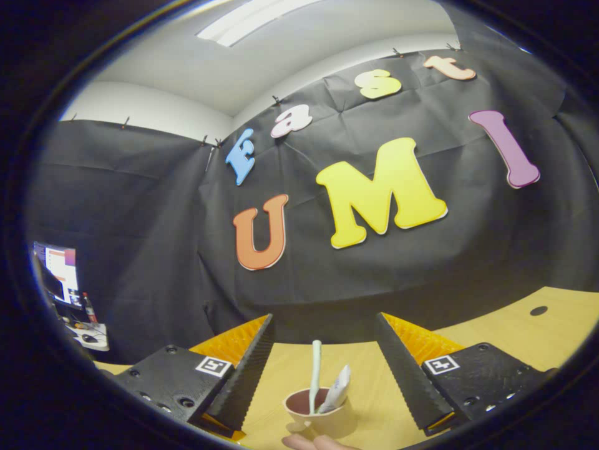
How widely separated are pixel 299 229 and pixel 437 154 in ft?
1.735

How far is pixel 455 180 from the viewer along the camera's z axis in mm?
400

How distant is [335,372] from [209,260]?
81.6 cm

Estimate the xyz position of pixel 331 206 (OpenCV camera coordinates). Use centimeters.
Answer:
(10.2, -6.7, 63.7)

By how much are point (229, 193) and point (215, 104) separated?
1.974m

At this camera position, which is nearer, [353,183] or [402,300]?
[402,300]

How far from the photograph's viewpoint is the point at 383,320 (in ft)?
0.408

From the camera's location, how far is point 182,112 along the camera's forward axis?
1.608 meters

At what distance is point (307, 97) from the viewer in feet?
2.825

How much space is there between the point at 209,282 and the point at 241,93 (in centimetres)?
240.0

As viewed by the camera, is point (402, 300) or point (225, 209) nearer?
point (402, 300)

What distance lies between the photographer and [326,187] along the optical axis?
66.2 cm

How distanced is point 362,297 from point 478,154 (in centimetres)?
57.9

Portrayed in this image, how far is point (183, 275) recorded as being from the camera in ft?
2.897

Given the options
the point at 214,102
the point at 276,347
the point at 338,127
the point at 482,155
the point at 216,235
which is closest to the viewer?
the point at 482,155

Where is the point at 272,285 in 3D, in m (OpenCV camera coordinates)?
(-0.104, 0.248, 0.701)

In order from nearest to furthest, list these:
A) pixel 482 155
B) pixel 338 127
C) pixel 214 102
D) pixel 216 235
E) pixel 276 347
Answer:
pixel 482 155 → pixel 276 347 → pixel 338 127 → pixel 216 235 → pixel 214 102

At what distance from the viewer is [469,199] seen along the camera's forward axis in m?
0.369

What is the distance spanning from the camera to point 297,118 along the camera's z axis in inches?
33.67

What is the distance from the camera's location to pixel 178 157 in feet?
3.599

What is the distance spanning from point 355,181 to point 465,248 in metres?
0.396

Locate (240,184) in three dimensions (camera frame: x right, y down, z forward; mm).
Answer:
(-307, -237, 983)
